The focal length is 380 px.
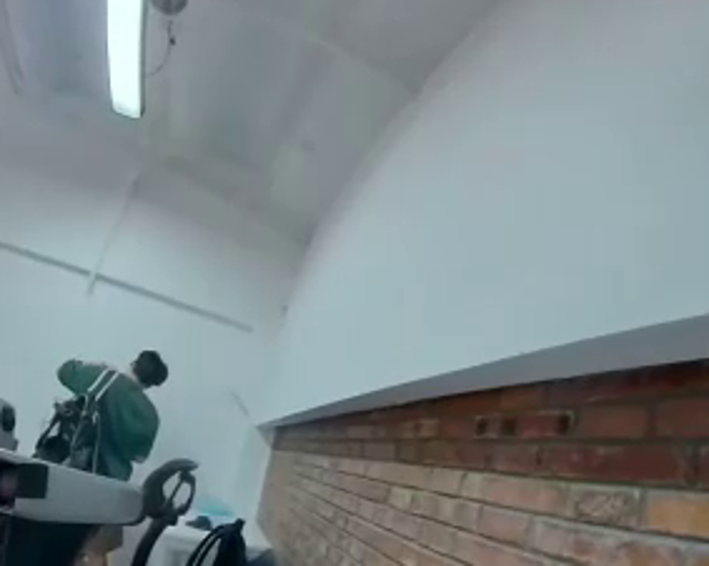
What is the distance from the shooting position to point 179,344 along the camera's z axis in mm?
2830

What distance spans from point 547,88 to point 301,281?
234.6 cm

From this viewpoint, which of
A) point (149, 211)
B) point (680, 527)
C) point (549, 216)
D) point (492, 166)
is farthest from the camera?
point (149, 211)

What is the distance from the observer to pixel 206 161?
3269 millimetres

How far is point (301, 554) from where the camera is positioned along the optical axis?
1284mm

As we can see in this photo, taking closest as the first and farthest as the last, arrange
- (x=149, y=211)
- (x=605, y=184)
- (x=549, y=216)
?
(x=605, y=184) < (x=549, y=216) < (x=149, y=211)

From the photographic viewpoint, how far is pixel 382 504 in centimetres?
86.6

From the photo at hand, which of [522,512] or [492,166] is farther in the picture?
[492,166]

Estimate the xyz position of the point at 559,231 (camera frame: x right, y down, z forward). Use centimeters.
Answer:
(27.7, -8.7, 49.7)

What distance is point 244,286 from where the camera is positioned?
3.194 metres

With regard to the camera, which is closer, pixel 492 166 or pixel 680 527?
pixel 680 527

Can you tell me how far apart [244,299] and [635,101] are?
2.979m

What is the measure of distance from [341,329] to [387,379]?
0.550 meters

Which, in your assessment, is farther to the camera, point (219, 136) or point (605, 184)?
point (219, 136)

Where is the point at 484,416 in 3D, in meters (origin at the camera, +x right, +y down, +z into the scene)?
(0.243, 0.247, 0.657)

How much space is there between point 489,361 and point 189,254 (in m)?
3.037

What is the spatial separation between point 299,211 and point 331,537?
9.144 feet

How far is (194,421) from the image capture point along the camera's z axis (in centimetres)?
263.0

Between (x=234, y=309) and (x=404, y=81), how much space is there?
1.981m

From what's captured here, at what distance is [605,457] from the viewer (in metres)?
0.384

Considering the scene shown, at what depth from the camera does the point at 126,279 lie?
288.6 cm

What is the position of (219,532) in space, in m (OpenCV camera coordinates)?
(-0.648, 1.001, 1.406)

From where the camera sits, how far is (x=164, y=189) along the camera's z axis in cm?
326.2
